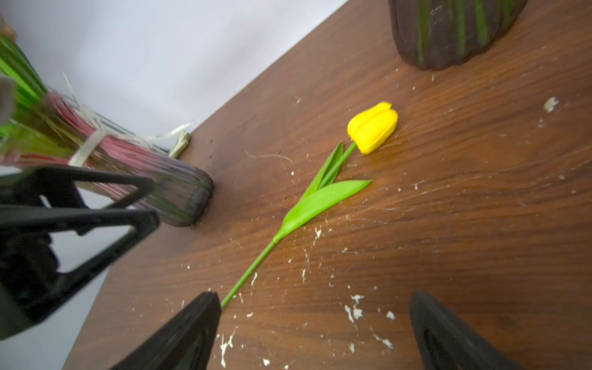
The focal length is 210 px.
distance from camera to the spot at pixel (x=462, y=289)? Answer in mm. I'd estimate 124 millimetres.
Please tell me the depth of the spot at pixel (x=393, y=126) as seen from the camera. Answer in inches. Somewhere near 7.6 inches.
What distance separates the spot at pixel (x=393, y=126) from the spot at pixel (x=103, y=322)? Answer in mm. That's roughly 669 millimetres.
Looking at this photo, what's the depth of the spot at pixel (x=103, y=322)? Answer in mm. That's 451 millimetres.
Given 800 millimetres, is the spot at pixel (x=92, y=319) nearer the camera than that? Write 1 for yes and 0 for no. 1
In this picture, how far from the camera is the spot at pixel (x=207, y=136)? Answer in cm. 59.2 centimetres from the camera.
